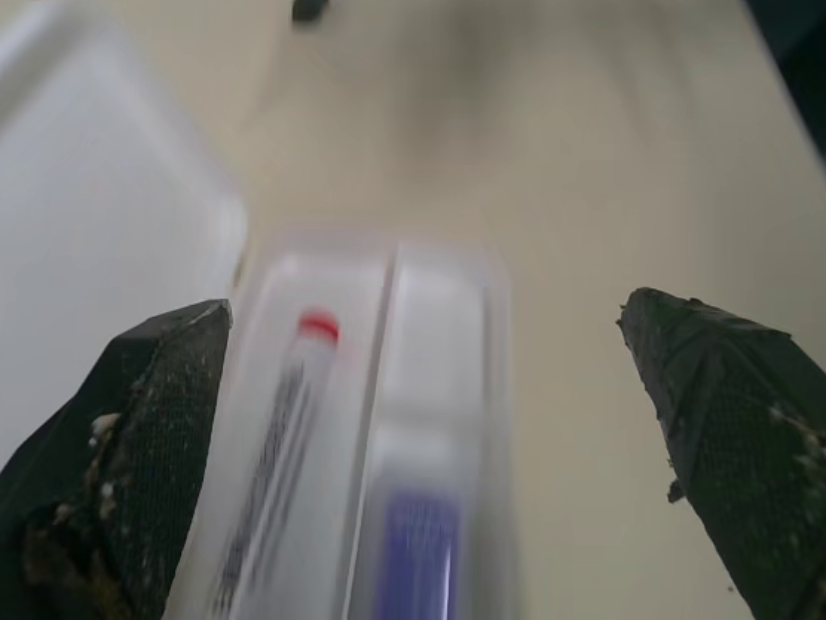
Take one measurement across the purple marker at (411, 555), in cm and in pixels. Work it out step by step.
Real size: about 1.8 cm
Edge pixels: (384, 554), (455, 558)
Apparent size = sqrt((455 - 384)^2 + (558 - 554)^2) = 71 px
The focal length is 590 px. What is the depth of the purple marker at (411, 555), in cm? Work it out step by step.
Depth = focal length * real size / apparent size = 590 * 1.8 / 71 = 15.0 cm
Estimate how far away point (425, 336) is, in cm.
19.5
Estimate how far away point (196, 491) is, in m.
0.085
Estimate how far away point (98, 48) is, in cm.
15.4
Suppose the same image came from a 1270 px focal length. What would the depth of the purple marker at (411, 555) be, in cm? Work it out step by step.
Depth = focal length * real size / apparent size = 1270 * 1.8 / 71 = 32.2 cm
